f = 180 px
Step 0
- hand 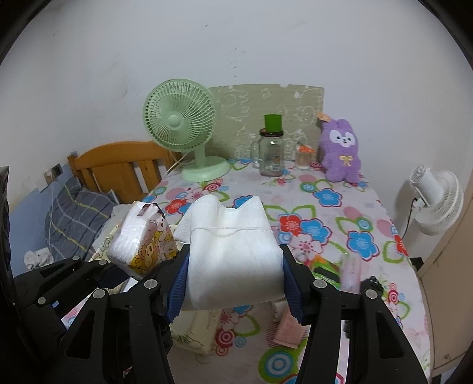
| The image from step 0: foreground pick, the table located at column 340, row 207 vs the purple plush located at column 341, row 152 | the table |
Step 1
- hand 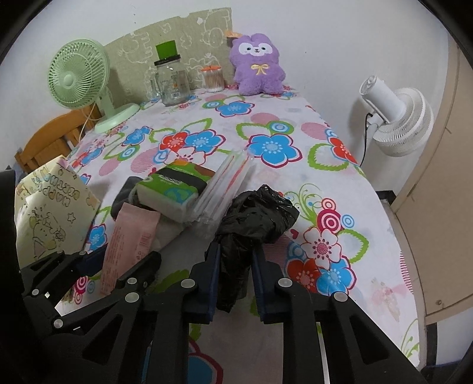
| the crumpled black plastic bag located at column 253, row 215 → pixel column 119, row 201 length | 150mm |
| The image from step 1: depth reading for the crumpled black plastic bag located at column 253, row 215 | 125mm |
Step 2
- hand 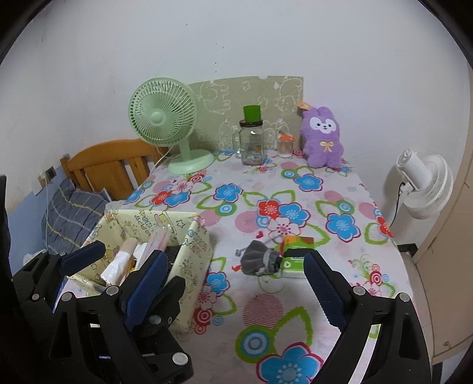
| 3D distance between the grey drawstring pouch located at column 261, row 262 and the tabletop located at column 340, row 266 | 141mm |
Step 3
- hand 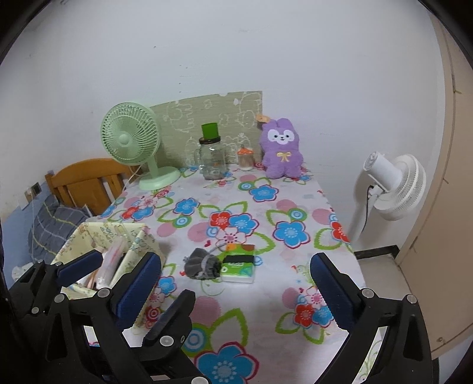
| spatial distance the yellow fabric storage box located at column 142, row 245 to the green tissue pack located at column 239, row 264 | 162mm |
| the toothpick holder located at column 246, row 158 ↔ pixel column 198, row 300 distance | 490mm |
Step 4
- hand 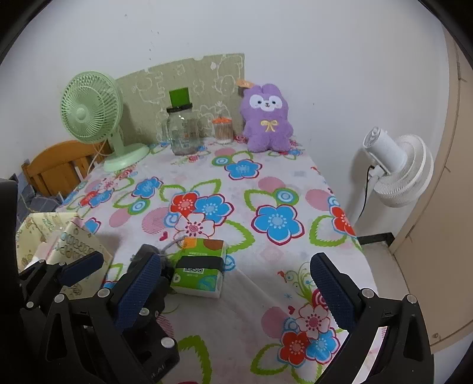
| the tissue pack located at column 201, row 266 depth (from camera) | 195mm |
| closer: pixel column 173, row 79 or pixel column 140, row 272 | pixel column 140, row 272 |
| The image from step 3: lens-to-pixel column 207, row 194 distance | 537mm |
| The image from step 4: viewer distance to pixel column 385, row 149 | 402mm |
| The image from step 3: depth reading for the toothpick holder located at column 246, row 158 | 622mm |
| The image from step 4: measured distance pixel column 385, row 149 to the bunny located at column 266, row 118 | 389mm |
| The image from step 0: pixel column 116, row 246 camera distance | 97mm |
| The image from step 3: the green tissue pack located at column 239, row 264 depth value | 289mm |
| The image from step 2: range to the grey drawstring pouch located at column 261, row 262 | 258mm |
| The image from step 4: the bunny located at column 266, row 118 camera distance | 433mm |
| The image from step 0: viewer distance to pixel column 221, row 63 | 490mm |
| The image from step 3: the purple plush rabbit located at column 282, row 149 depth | 551mm |
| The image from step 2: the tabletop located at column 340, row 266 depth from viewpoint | 259mm |
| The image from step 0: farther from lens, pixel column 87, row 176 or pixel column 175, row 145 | pixel column 87, row 176 |
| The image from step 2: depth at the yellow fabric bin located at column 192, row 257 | 225mm |
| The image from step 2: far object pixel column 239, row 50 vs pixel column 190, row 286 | pixel column 239, row 50 |
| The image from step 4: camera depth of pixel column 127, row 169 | 458mm |
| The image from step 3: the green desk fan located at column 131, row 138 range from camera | 454mm |
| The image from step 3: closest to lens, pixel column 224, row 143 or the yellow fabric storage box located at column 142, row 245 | the yellow fabric storage box located at column 142, row 245 |
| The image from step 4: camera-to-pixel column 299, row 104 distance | 509mm |
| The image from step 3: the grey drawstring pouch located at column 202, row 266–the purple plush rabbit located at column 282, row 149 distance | 435mm |
